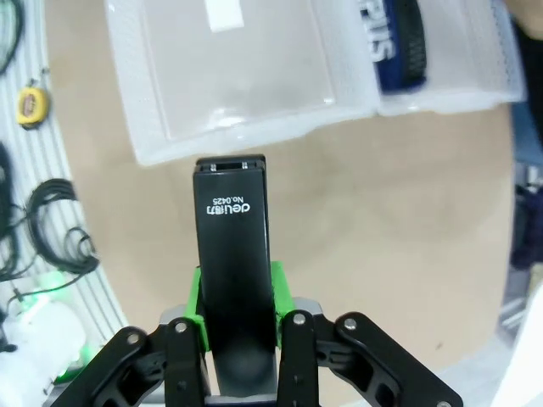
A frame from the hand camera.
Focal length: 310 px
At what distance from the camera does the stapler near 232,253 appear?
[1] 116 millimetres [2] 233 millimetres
1
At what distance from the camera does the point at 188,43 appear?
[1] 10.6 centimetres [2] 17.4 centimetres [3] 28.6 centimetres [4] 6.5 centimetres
3
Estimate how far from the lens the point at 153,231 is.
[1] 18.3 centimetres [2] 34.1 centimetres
2
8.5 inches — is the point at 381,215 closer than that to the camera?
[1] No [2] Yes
1
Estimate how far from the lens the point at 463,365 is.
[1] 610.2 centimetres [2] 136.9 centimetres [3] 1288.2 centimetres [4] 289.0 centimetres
2
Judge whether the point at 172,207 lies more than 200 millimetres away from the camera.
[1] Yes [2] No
1
